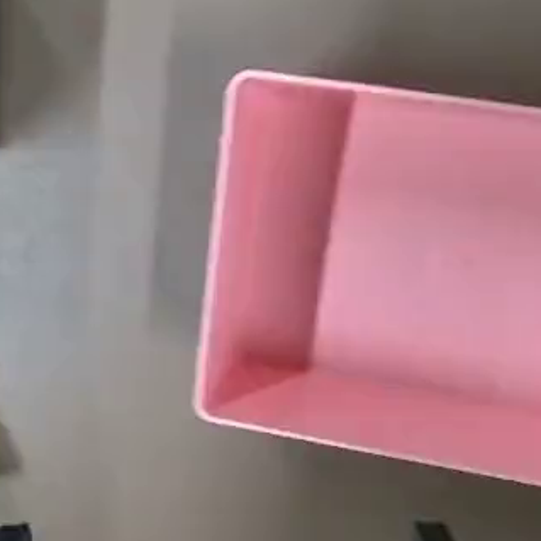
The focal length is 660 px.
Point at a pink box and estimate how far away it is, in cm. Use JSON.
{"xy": [460, 284], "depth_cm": 51.2}
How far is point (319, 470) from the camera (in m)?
0.582
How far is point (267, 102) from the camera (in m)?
0.454
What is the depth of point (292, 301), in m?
0.536
